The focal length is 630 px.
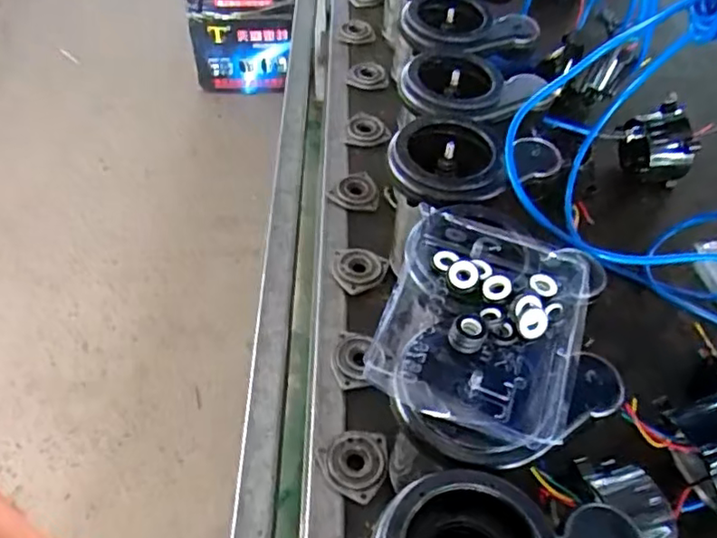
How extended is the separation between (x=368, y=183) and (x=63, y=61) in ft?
6.341

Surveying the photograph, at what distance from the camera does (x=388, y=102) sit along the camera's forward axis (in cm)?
100.3

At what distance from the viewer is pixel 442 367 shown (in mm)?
470

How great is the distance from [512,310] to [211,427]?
112.0cm

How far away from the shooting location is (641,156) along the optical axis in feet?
2.776

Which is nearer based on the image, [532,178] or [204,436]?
[532,178]

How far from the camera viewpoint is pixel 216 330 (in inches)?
65.43

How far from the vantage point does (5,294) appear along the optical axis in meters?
1.627

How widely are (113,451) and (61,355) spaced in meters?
0.311

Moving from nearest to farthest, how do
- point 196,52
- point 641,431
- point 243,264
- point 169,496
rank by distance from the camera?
point 641,431 → point 169,496 → point 243,264 → point 196,52

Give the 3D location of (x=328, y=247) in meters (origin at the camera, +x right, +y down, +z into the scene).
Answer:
(-0.037, -0.026, 0.779)

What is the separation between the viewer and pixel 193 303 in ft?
5.583

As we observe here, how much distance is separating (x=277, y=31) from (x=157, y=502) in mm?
1524

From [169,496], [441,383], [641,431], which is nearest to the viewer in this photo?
[441,383]

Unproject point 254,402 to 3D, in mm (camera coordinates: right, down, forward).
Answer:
(-108, 139, 660)

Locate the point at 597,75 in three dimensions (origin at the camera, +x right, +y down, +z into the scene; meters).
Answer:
(0.320, -0.259, 0.849)

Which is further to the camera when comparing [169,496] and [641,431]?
[169,496]

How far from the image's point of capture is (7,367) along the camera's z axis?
1.546m

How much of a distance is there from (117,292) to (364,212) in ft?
3.541

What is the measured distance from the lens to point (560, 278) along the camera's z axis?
524 millimetres

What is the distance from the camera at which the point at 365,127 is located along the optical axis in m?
0.929

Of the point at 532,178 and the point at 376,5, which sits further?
the point at 376,5

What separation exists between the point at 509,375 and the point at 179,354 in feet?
4.221
